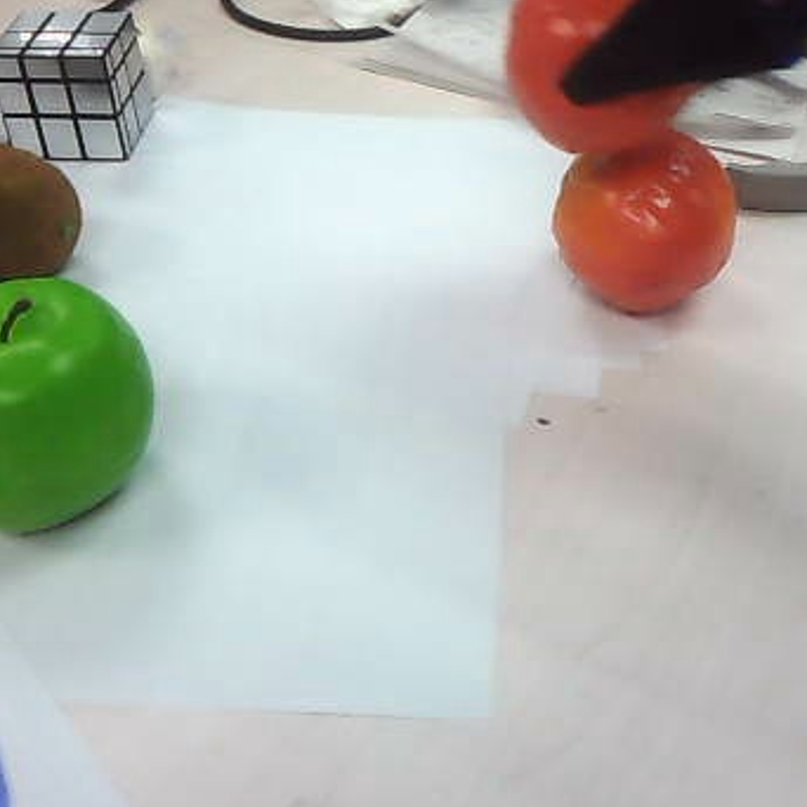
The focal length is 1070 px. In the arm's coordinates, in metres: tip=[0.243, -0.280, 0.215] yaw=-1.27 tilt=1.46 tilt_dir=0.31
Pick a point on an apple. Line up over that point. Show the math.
Apple: pixel (17, 402)
Where the gripper would land: below the picture
Offset right in the picture ≈ -0.147 m
Offset up in the picture ≈ 0.191 m
Picture right, in the arm's axes = (cos(yaw), sin(yaw)) = (cos(-1.27), sin(-1.27)) = (0.296, -0.955)
Picture up, in the arm's axes = (-sin(yaw), cos(yaw)) = (0.955, 0.296)
Move = offset right × picture right + offset up × picture up = -0.147 × (0.296, -0.955) + 0.191 × (0.955, 0.296) = (0.139, 0.197) m
Target = tip + move = (0.243, -0.280) + (0.139, 0.197) = (0.382, -0.083) m
Distance to move = √(0.139² + 0.197²) = 0.241 m
Lined up to begin with (within 0.02 m)? 0.241 ≥ 0.02, so no
